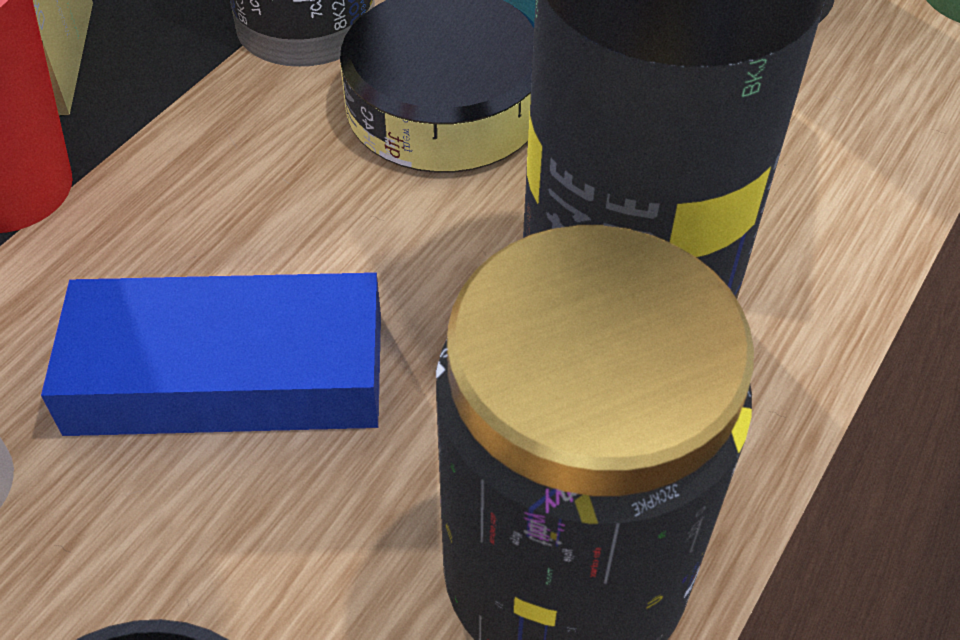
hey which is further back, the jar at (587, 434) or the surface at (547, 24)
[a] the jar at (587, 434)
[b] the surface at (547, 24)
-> [b]
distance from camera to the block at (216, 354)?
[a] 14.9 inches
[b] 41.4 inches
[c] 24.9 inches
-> [a]
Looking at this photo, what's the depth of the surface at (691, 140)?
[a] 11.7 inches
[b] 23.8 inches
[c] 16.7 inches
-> [a]
